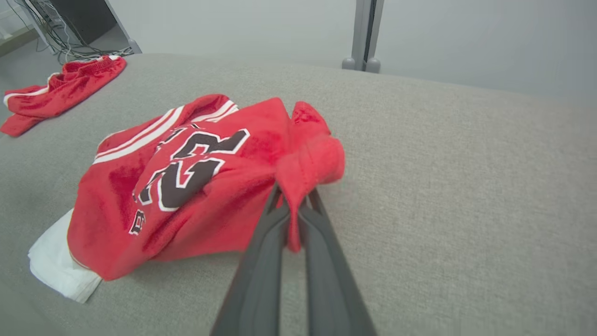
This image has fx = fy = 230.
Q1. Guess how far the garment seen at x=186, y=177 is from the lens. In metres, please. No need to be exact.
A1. 0.16 m, roughly.

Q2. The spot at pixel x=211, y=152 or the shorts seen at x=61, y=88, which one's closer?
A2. I'd say the spot at pixel x=211, y=152.

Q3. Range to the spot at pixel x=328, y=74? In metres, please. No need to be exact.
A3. Around 0.40 m.

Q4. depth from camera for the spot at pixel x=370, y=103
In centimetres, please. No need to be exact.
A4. It's about 33 cm away.

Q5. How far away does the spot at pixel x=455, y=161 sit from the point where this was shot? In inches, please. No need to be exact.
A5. Depth: 10 in.

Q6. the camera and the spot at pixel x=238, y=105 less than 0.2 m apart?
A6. no

